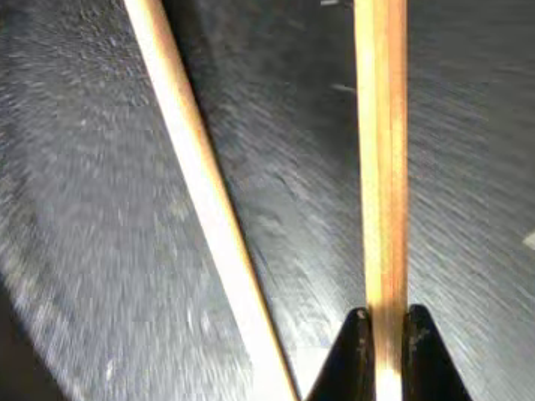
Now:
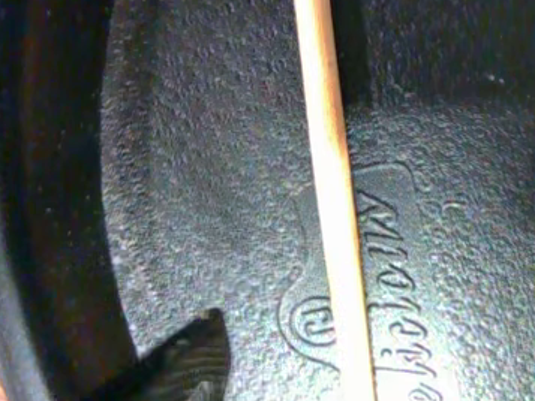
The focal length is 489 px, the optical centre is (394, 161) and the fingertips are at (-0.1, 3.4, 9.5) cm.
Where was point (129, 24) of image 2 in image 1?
out of view
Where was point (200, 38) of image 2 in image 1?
[58, 86]
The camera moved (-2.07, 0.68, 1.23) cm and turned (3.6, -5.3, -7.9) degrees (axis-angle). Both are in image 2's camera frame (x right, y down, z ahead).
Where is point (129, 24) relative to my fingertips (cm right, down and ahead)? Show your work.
Same point in image 1: out of view, so can't triangulate
Depth by eye ≈ 9.8 cm
Right of the camera = (x − centre x) × depth / focal length = (129 − 394) × 9.8 / 489 = -5.3 cm
Down from the camera = (y − centre y) × depth / focal length = (24 − 161) × 9.8 / 489 = -2.7 cm
Offset = (right, down, depth) − fingertips = (-5.3, -2.7, 9.8) − (-0.1, 3.4, 9.5) = (-5.2, -6.1, 0.3) cm
Would the fingertips close on that exact spot? no
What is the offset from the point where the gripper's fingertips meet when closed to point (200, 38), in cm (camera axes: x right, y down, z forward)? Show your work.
Same point in image 1: (58, 86)
Lens distortion: small
Without the rotation = (58, 86) rotated by (-3.6, 5.3, 7.9) degrees = (134, 81)
Disparity in x = 134 − 200 = -66 px
Pixels from centre = 134 − 394 = -260 px
Depth = (focal length × move right − pixels from centre × move ahead) / disparity = (489 × (-2.07) − (-260) × 1.23) / (-66) = (-1012.23 − (-319.8)) / (-66) = -692.43 / (-66) = 10.5 cm
Right of the camera = (x − centre x) × depth / focal length = (200 − 394) × 10.5 / 489 = -4.2 cm
Down from the camera = (y − centre y) × depth / focal length = (38 − 161) × 10.5 / 489 = -2.6 cm
Offset = (right, down, depth) − fingertips = (-4.2, -2.6, 10.5) − (-0.1, 3.4, 9.5) = (-4.1, -6.0, 1.0) cm
Would the fingertips close on that exact spot? no
